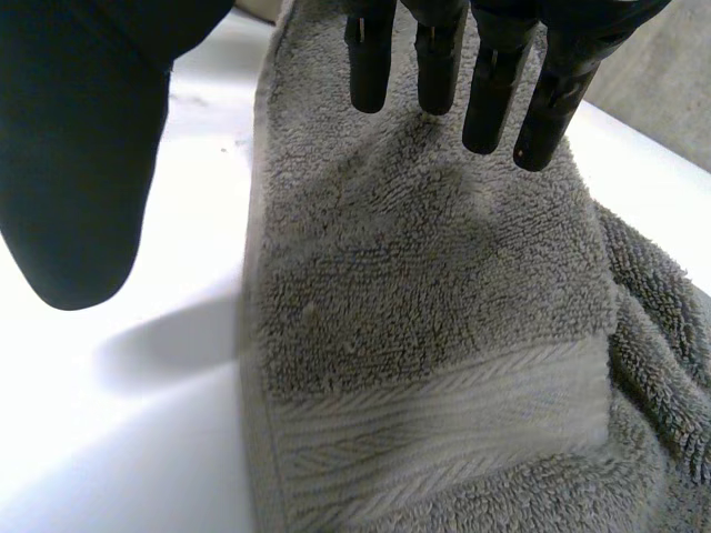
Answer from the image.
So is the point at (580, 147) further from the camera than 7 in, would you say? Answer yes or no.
Yes

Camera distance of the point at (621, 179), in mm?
427 mm

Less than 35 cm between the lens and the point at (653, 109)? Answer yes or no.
No

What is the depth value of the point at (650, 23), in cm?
62 cm

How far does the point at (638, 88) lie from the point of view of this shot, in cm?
65 cm

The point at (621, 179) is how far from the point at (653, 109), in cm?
32 cm

